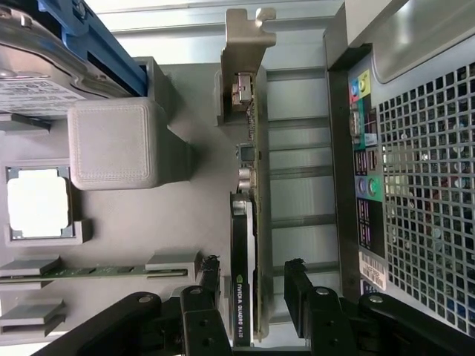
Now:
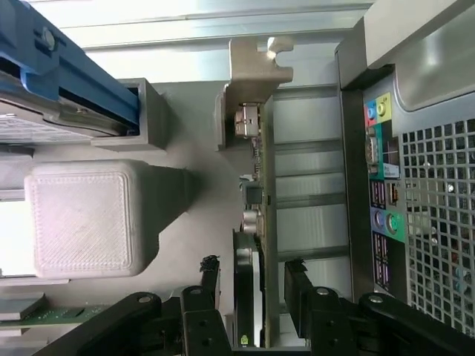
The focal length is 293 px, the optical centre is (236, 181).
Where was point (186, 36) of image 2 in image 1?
[188, 23]
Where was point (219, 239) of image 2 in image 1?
[217, 207]
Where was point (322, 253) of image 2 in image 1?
[312, 220]
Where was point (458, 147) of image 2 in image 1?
[420, 108]
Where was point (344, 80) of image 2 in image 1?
[330, 61]
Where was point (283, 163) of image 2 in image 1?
[276, 138]
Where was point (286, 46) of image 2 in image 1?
[270, 15]
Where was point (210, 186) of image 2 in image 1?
[210, 158]
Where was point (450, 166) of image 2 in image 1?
[414, 125]
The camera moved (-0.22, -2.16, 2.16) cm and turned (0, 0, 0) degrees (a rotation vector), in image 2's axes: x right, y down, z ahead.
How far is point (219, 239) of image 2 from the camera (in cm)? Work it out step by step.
Match in image 1: (217, 207)
Lens distortion: small
With the camera's turn undone = (217, 207) rotated by (0, 0, 0) degrees = (217, 207)
Shift in y = 207 - 239 = -32 px
Pixels from centre = 207 - 181 = 26 px
Depth = (focal length × move down - pixels from centre × move ahead) / shift = (293 × (-2.16) - 26 × 2.16) / (-32) = (-632.88 - 56.16) / (-32) = -689.04 / (-32) = 21.5 cm
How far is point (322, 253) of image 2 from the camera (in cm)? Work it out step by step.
Match in image 1: (312, 220)
Lens distortion: small
With the camera's turn undone = (312, 220) rotated by (0, 0, 0) degrees = (312, 220)
Shift in y = 220 - 253 = -33 px
Pixels from centre = 220 - 181 = 39 px
Depth = (focal length × move down - pixels from centre × move ahead) / shift = (293 × (-2.16) - 39 × 2.16) / (-33) = (-632.88 - 84.24) / (-33) = -717.12 / (-33) = 21.7 cm
